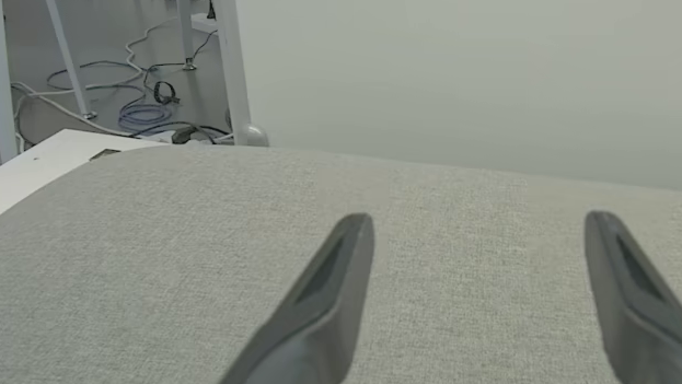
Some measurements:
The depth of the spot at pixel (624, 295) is 0.075m.
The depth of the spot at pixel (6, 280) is 0.360m.
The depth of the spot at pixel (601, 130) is 0.612m.
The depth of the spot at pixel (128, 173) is 0.471m.
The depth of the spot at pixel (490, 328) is 0.281m.
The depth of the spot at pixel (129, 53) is 1.854m.
